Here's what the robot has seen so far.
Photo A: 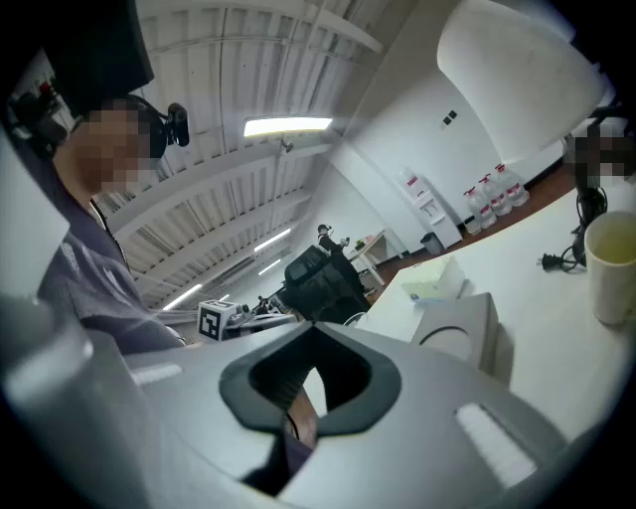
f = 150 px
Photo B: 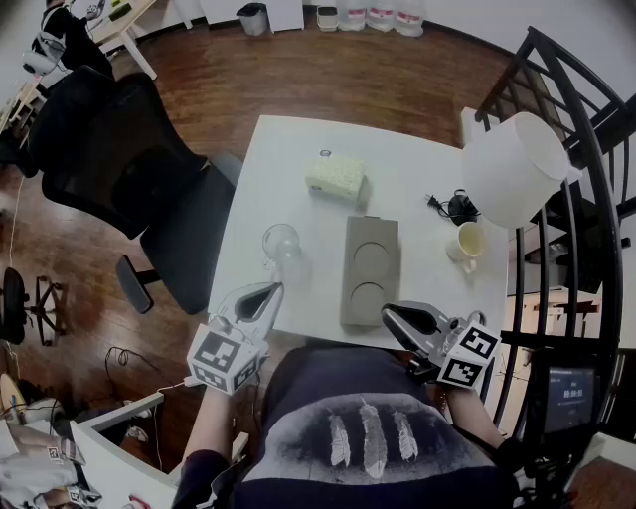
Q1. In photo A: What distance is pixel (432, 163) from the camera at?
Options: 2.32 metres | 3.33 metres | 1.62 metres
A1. 1.62 metres

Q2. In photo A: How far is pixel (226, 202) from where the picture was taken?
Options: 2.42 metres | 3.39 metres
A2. 2.42 metres

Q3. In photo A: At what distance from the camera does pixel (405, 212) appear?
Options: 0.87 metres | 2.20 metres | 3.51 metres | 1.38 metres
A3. 2.20 metres

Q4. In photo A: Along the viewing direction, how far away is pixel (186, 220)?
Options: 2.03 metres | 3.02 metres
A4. 2.03 metres

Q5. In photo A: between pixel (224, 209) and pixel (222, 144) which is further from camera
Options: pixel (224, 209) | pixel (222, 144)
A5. pixel (224, 209)

